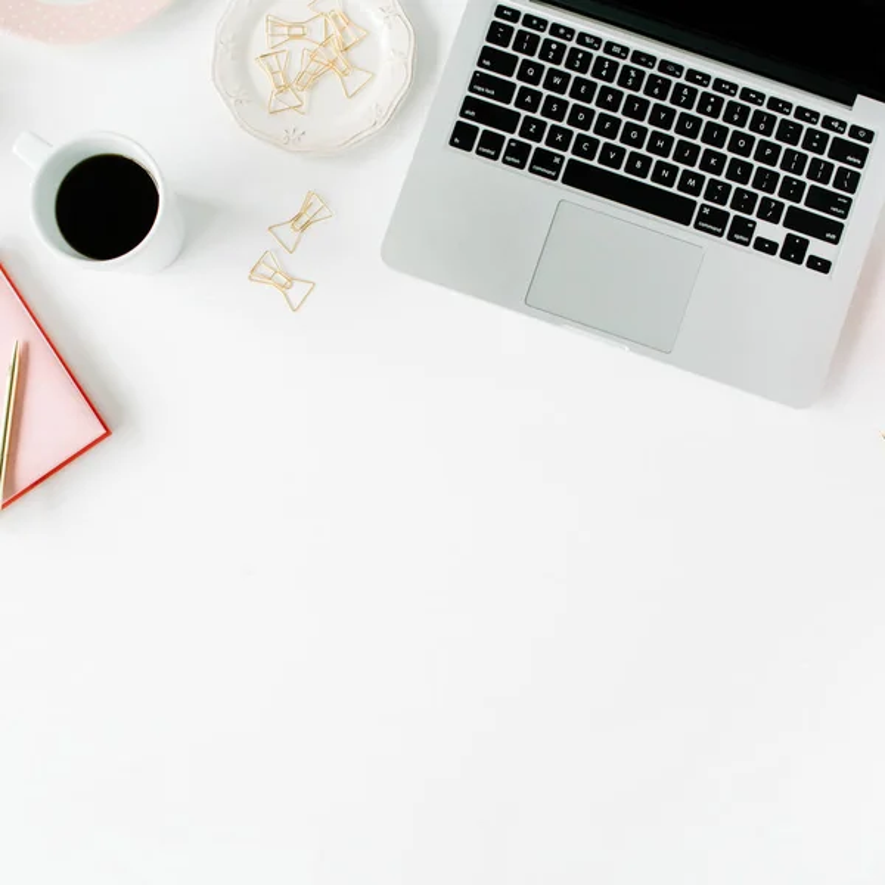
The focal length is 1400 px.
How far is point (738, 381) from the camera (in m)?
0.944
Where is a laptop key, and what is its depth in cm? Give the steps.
Location: (630, 192)
Edges: (565, 170), (693, 214)
Apparent span = √((693 - 565)² + (214 - 170)²) = 135 px
Actual span ≈ 9.1 cm
Depth = focal length × actual span / apparent span = 1400 × 9.1 / 135 = 94.4 cm
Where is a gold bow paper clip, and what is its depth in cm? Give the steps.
Location: (280, 280)
Edges: (257, 263), (306, 300)
Apparent span = √((306 - 257)² + (300 - 263)²) = 61 px
Actual span ≈ 4.2 cm
Depth = focal length × actual span / apparent span = 1400 × 4.2 / 61 = 96.4 cm
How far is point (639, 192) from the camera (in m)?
0.935
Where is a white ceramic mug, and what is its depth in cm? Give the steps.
Location: (64, 164)
Edges: (16, 142), (177, 252)
Apparent span = √((177 - 16)² + (252 - 142)²) = 195 px
Actual span ≈ 12.4 cm
Depth = focal length × actual span / apparent span = 1400 × 12.4 / 195 = 89.0 cm
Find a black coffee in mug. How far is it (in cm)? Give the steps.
Location: (106, 207)
Edges: (78, 251), (134, 161)
Apparent span = √((134 - 78)² + (251 - 161)²) = 106 px
Actual span ≈ 6.8 cm
Depth = focal length × actual span / apparent span = 1400 × 6.8 / 106 = 89.8 cm
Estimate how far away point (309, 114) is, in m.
0.948
